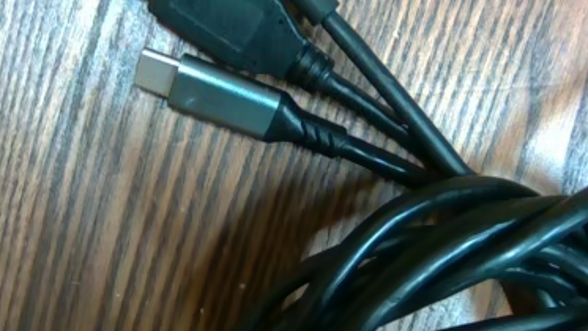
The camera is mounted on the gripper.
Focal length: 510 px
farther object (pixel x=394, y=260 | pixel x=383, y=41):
pixel x=383, y=41
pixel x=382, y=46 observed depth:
0.111 meters
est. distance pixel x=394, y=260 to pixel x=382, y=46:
0.047 meters
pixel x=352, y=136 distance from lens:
0.110 meters
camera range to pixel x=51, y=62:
0.101 meters
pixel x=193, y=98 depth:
0.103 meters
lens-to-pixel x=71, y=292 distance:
0.105 meters
